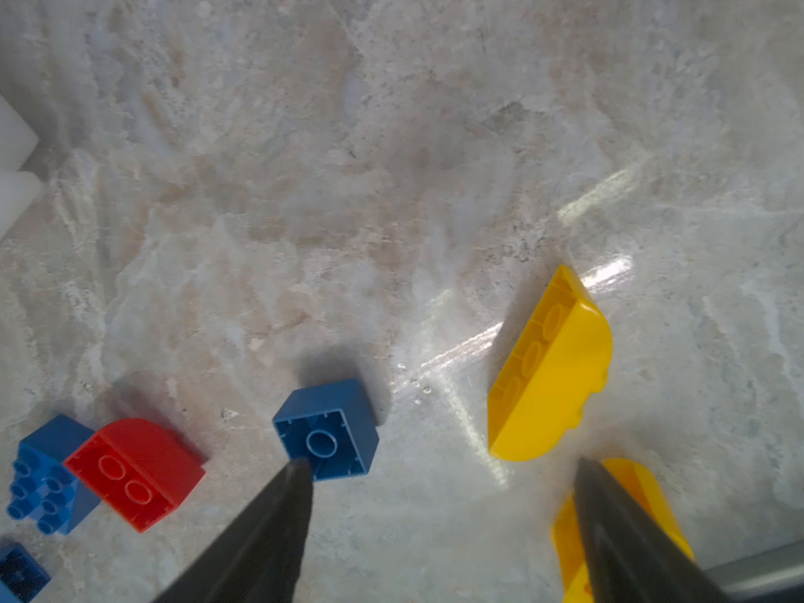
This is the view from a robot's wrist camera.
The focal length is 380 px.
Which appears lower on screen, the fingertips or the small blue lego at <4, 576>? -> The small blue lego at <4, 576> is lower in the picture.
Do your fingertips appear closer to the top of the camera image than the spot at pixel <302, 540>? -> Yes.
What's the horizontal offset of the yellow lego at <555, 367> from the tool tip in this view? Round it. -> Maybe 4 cm right.
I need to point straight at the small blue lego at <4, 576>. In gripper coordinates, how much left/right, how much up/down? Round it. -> Move the gripper 26 cm left and 17 cm down.
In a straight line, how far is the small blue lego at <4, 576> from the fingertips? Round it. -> The gap is 32 cm.
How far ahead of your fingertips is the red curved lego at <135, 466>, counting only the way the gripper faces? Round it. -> 5 cm or so.
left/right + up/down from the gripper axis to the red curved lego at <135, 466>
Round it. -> Aligning the claw with the red curved lego at <135, 466> in the gripper's frame takes 14 cm left and 6 cm down.
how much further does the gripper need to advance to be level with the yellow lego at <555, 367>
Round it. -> About 3 cm along the axis.
